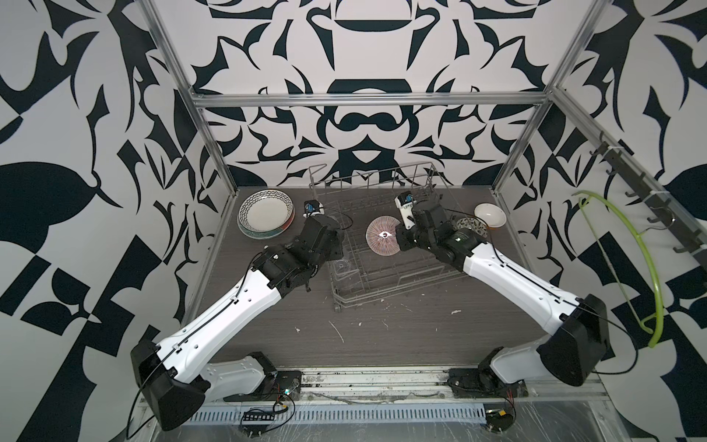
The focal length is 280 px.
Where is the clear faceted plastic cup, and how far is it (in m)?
(341, 278), 0.734 m
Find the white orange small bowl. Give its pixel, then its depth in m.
(491, 215), 1.104 m
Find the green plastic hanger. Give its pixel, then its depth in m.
(581, 201), 0.801 m
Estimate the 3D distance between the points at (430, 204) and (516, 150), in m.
0.725
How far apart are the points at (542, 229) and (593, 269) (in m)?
0.222
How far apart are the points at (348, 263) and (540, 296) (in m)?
0.503
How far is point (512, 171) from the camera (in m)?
1.175
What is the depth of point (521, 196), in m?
1.119
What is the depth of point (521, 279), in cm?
48.7
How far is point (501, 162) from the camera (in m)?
1.176
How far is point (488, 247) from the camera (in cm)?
54.9
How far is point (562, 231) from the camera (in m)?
0.897
